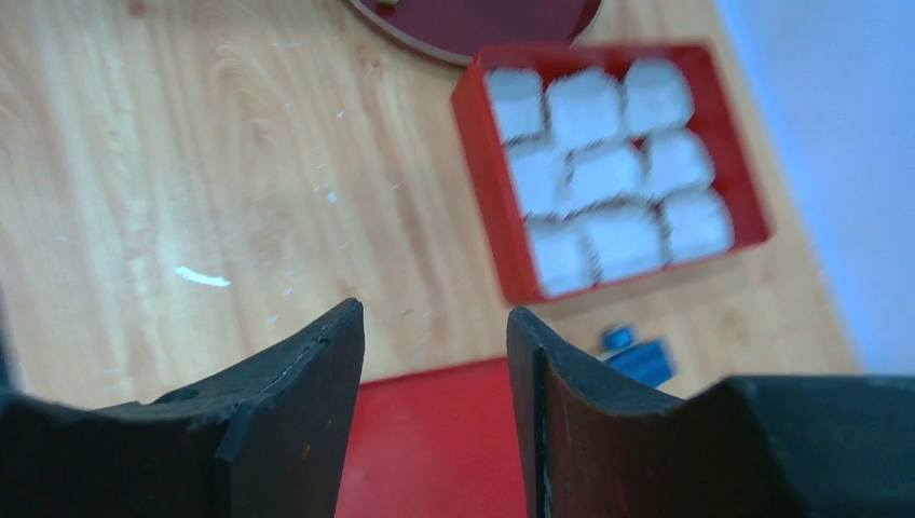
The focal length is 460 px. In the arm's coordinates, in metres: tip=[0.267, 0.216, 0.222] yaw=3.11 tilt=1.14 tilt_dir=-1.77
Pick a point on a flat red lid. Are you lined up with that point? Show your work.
Flat red lid: pixel (432, 442)
Going straight down, the gripper lands at: (354, 342)
Gap right in the image ≈ 0.059 m
Gap up in the image ≈ -0.072 m
Image right, in the arm's axes = (cos(yaw), sin(yaw)) = (cos(3.11), sin(3.11)) = (-1.000, 0.032)
Image up, in the arm's axes = (-sin(yaw), cos(yaw)) = (-0.032, -1.000)
Move = gap right × image right + gap up × image up = 0.059 × (-1.000, 0.032) + (-0.072) × (-0.032, -1.000) = (-0.057, 0.074) m
Goal = tip + move = (0.267, 0.216) + (-0.057, 0.074) = (0.210, 0.290) m
Distance to move = √((-0.057)² + 0.074²) = 0.093 m
Lined up (within 0.02 m)? 0.093 ≥ 0.02, so no
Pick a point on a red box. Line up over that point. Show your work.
Red box: pixel (482, 162)
Going straight down, the gripper lands at: (354, 342)
Gap right in the image ≈ 0.090 m
Gap up in the image ≈ 0.141 m
Image right, in the arm's axes = (cos(yaw), sin(yaw)) = (cos(3.11), sin(3.11)) = (-1.000, 0.032)
Image up, in the arm's axes = (-sin(yaw), cos(yaw)) = (-0.032, -1.000)
Move = gap right × image right + gap up × image up = 0.090 × (-1.000, 0.032) + 0.141 × (-0.032, -1.000) = (-0.095, -0.138) m
Goal = tip + move = (0.267, 0.216) + (-0.095, -0.138) = (0.172, 0.078) m
Distance to move = √((-0.095)² + (-0.138)²) = 0.168 m
Lined up already (within 0.02 m)? 0.168 ≥ 0.02, so no
